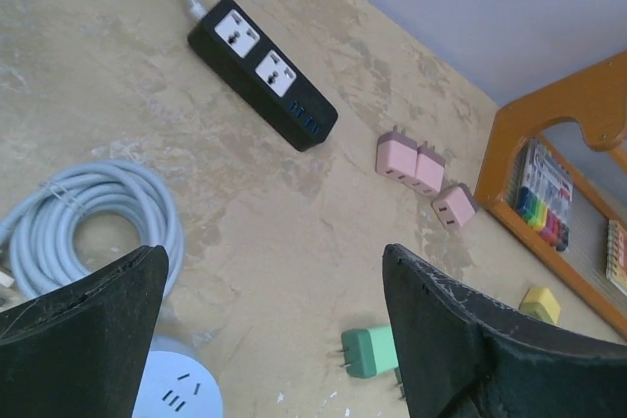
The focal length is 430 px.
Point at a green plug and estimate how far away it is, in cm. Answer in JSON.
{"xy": [367, 342], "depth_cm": 38.7}
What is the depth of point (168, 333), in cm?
32.9
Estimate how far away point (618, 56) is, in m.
0.49
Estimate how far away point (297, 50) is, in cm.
47.4
